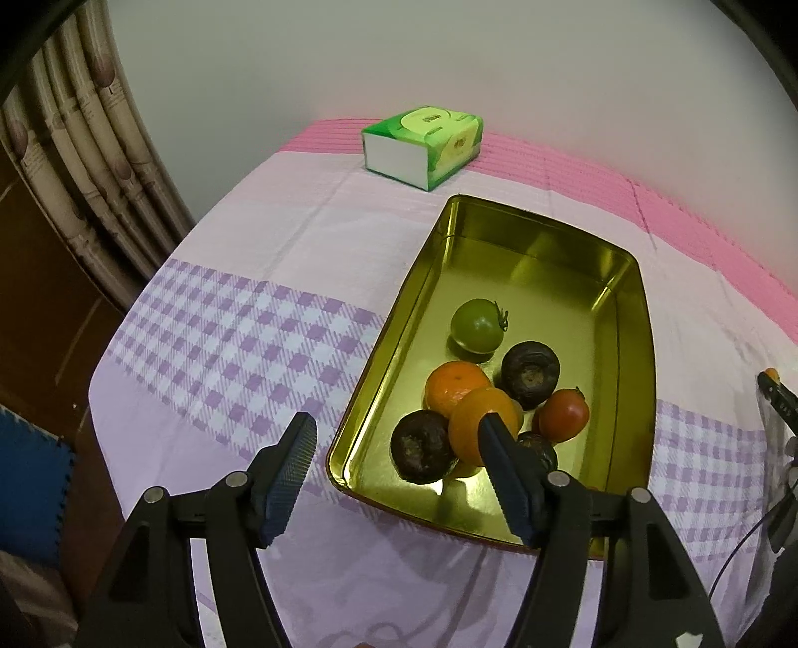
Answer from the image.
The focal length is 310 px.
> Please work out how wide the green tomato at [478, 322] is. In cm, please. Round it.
About 4 centimeters across.
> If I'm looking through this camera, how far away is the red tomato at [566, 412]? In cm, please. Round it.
Roughly 16 centimeters from the viewpoint.
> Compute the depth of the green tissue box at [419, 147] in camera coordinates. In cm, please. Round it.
It's 28 centimeters away.
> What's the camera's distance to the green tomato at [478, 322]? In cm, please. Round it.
Somewhere near 19 centimeters.
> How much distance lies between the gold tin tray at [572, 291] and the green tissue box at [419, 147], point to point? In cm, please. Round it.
Looks like 21 centimeters.
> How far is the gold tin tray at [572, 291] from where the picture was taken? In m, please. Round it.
About 0.24 meters from the camera.
